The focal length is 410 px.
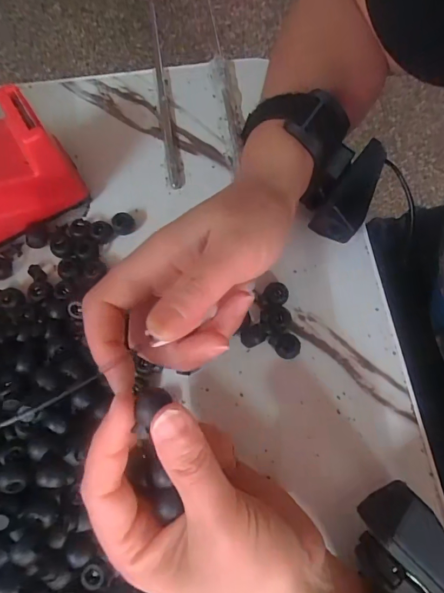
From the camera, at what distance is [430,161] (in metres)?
1.144

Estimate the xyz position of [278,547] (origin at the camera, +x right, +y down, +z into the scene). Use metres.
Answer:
(0.022, 0.098, 0.164)

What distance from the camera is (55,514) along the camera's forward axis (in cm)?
22.2

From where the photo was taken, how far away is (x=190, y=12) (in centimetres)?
127.3

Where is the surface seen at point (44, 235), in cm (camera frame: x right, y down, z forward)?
(-12.1, -4.2, 28.5)

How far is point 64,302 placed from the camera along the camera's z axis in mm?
263

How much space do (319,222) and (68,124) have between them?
0.206 meters

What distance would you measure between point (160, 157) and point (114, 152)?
3.5cm

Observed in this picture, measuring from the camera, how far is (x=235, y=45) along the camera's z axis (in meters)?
1.253

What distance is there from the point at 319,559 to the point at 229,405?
0.098 meters

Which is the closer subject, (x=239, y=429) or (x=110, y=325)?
(x=110, y=325)

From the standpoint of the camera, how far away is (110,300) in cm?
18.0

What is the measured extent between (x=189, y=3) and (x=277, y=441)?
4.744 feet

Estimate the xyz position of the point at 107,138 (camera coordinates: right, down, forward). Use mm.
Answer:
(-87, -121, 317)

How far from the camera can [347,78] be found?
28.9cm

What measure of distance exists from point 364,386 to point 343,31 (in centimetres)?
24.3

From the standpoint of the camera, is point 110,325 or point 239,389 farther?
point 239,389

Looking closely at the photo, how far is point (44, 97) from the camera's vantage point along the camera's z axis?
1.057 ft

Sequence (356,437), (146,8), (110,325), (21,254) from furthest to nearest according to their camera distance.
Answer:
(146,8)
(21,254)
(356,437)
(110,325)

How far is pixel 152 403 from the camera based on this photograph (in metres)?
0.167

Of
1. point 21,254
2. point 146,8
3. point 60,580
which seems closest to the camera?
point 60,580

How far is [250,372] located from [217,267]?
10.8 centimetres

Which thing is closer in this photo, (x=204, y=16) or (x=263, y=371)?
(x=263, y=371)
